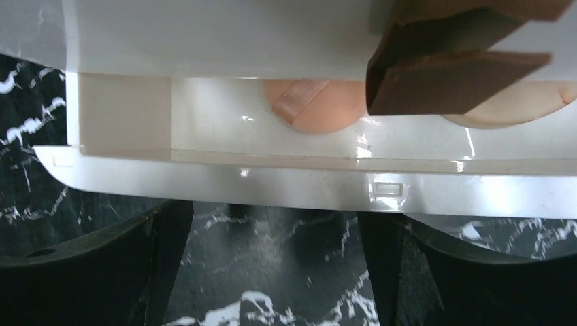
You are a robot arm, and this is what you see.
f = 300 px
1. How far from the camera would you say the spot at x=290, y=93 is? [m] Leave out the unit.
0.151
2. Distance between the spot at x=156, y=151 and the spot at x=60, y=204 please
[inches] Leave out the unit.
4.3
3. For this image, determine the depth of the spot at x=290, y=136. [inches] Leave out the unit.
6.6
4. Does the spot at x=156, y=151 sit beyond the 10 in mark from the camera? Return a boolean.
False
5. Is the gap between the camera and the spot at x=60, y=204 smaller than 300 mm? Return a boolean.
True
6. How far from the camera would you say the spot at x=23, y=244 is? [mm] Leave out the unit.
208
